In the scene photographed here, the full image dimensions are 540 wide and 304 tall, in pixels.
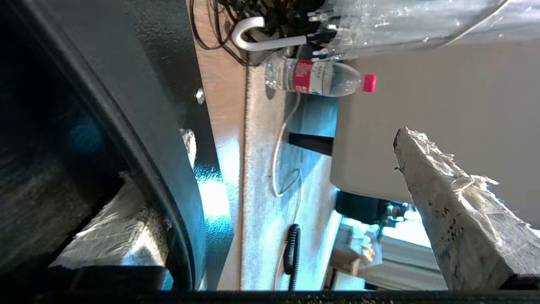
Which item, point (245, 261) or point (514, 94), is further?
point (245, 261)

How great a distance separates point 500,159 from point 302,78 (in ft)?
1.387

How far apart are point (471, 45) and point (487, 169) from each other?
245 mm

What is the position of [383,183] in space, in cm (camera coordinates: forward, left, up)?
(62.9, -26.1, -7.0)

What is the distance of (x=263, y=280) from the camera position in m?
0.796

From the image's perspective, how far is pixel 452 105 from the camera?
53.8cm

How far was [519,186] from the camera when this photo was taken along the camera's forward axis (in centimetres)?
52.8

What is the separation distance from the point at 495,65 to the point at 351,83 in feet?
0.888

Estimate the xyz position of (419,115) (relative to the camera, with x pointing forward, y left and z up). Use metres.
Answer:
(0.565, -0.311, 0.077)

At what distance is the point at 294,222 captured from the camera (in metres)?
0.968

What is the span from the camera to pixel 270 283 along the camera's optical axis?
0.862 meters

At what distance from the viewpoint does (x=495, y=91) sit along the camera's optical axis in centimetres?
50.6

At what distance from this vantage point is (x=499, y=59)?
0.491 m

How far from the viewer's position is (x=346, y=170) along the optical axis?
0.659m

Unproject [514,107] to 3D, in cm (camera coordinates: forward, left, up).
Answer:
(50.2, -45.4, 8.5)

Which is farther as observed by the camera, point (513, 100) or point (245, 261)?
point (245, 261)

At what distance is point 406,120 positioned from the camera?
0.578 metres

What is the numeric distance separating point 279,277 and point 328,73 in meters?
0.735

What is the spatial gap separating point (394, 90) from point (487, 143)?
207mm

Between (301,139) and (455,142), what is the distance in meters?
0.347

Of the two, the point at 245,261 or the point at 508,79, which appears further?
the point at 245,261
